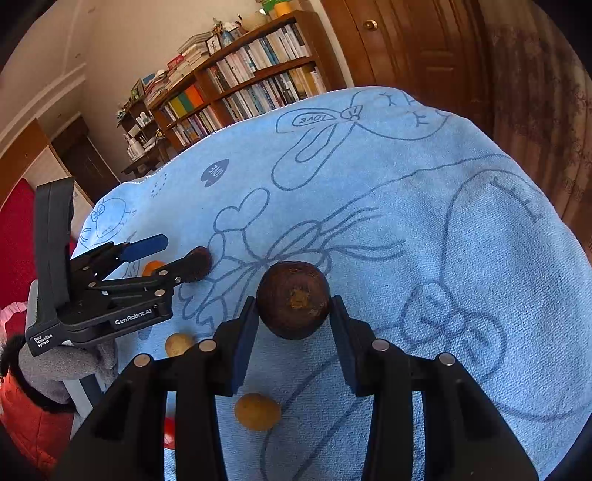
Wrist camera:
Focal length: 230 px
(1) Determine whether the spot at <407, 328> is positioned at a distance of less than 0.08 m from the camera. Reply YES or NO.
Solution: NO
(2) From where this photo was taken, how far away is the spot at <327, 415>?
Solution: About 0.103 m
(3) Camera-to-spot at <427, 164> range?
Solution: About 0.188 m
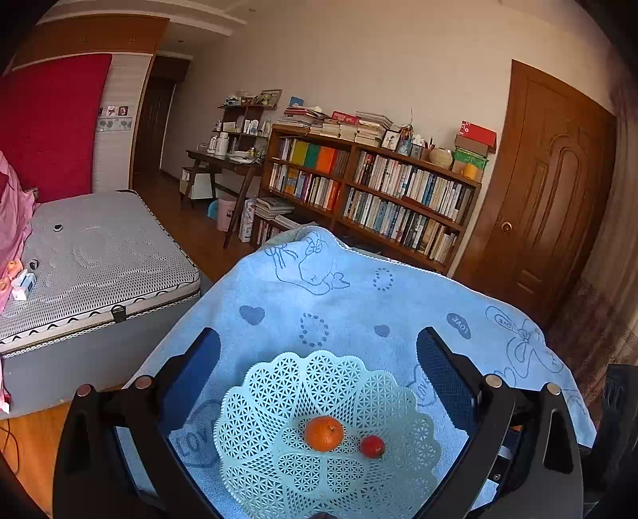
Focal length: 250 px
(4) Determine whether the spot at <282, 208> is positioned at a distance of less than 4.2 m from the camera. Reply YES or NO.
Solution: YES
(5) From where this photo was taken, how far away is the spot at <333, 126>?
Solution: About 1.509 m
(6) Camera-to-spot at <409, 209> range?
Solution: About 1.398 m
